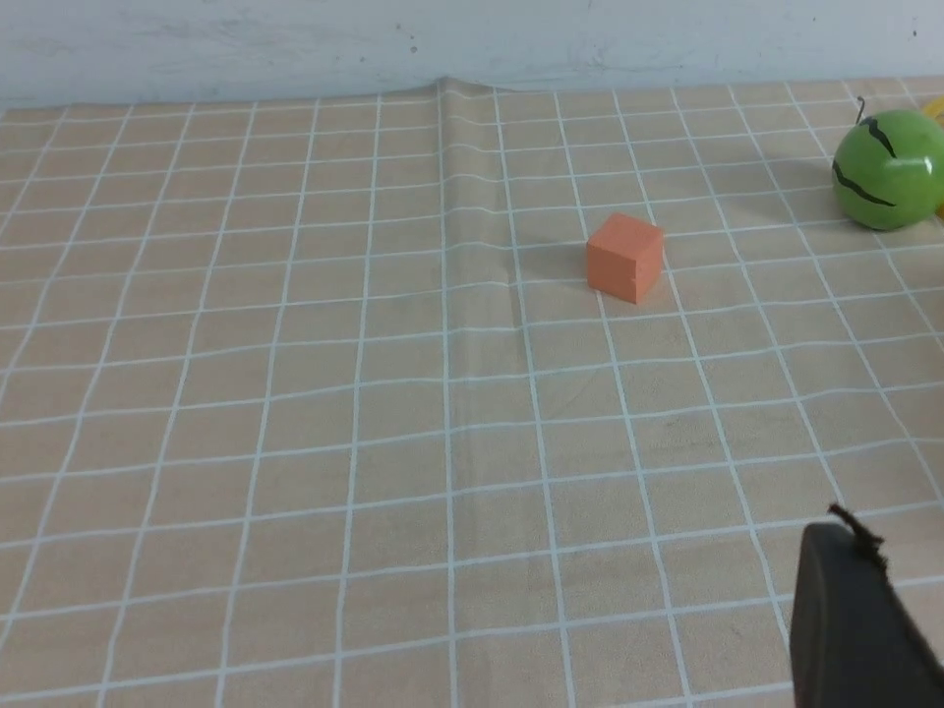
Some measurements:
Prompt: When the orange cube at pixel x=624, y=244 is pulled away from the green round fruit at pixel x=896, y=153, which side of the orange cube at pixel x=624, y=244 goes first, right or left?
Response: Left.

Prompt: Which way should the orange cube at pixel x=624, y=244 slide to get closer to the centre of the photo, left or right?
Response: Left.

Prompt: To slide the green round fruit at pixel x=896, y=153 toward the centre of the photo, which side of it should I push, left or right?
Response: Right.

